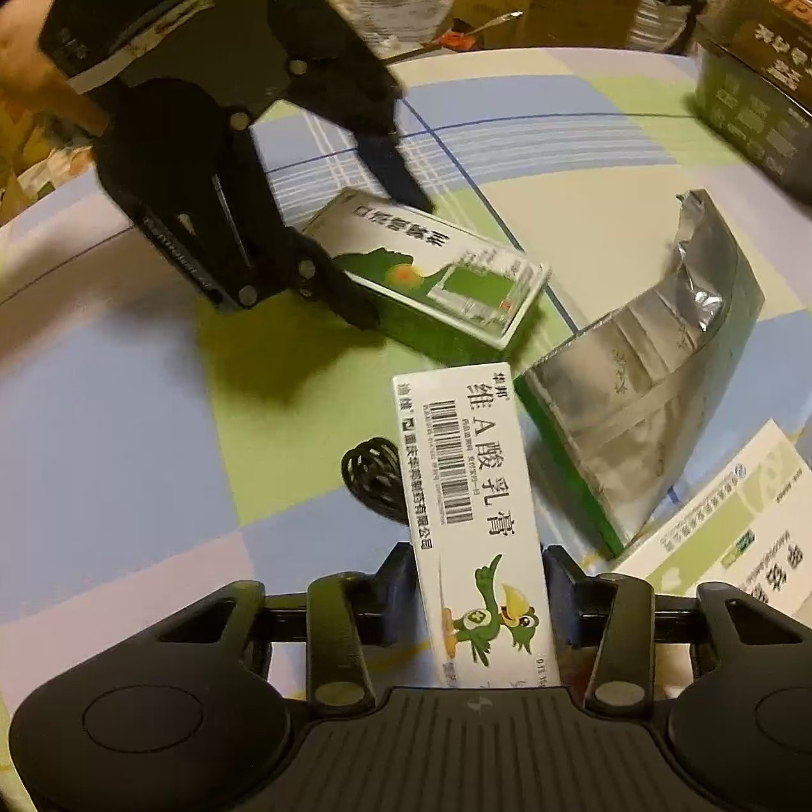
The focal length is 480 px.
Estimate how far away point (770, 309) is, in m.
0.251
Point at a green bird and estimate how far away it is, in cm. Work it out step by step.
Pixel: (483, 620)
Endpoints: (444, 645), (525, 597)
Apparent size = √((525 - 444)² + (645 - 597)²) = 94 px
Real size ≈ 2.5 cm
Depth = focal length × real size / apparent size = 480 × 2.5 / 94 = 12.8 cm
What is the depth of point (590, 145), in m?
0.292
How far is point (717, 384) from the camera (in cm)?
20.0
